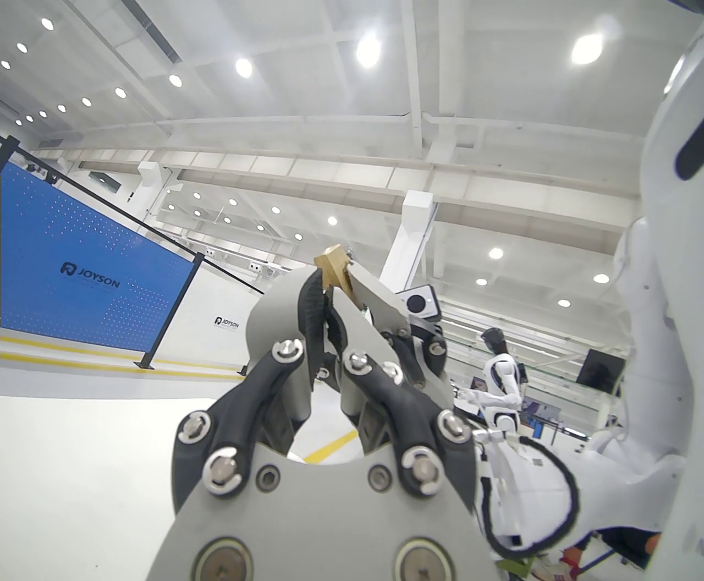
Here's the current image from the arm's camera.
How far does the spot at pixel (x=303, y=437) lie from the point of view of this shot? A rough figure will do. 2.3 meters
Need depth of the spot at pixel (x=135, y=271) from the camera. A rough figure will do. 2.0 meters
The spot at pixel (x=97, y=270) — depth? A rough figure will do. 1.8 meters
Any idea how far the spot at pixel (x=97, y=270) is from the spot at pixel (x=141, y=273)? A rough figure will do. 0.3 meters
Depth estimate for the spot at pixel (x=143, y=560), please. A rough figure will do. 0.2 meters
Is the spot at pixel (x=58, y=193) more remote from the camera than the spot at pixel (x=141, y=265)? no
In this picture, how far from the camera is the spot at pixel (x=141, y=273)? A rough figure will do. 2.1 meters
